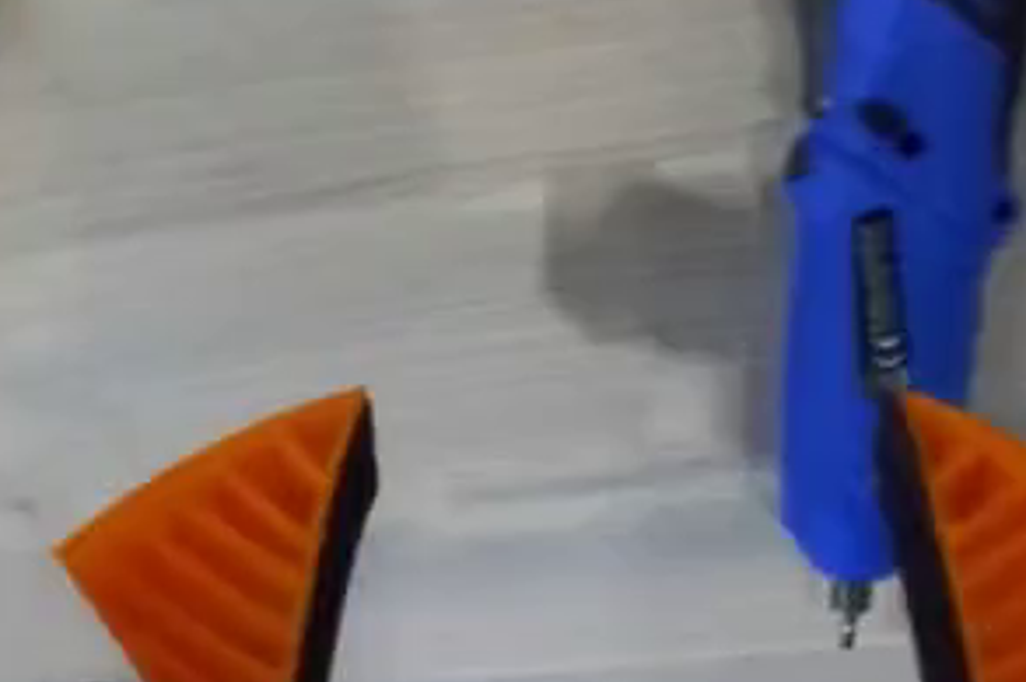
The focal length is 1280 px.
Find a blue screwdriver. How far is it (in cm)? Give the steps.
Location: (912, 103)
Opposite edges: (791, 202), (1014, 218)
Size in pixels = sqrt((1014 - 791)^2 + (218 - 202)^2) = 224 px
Real size: about 5.3 cm
Depth = focal length * real size / size in pixels = 1280 * 5.3 / 224 = 30.3 cm
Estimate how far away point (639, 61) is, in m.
0.33
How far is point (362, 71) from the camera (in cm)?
33.8
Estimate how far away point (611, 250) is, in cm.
34.4
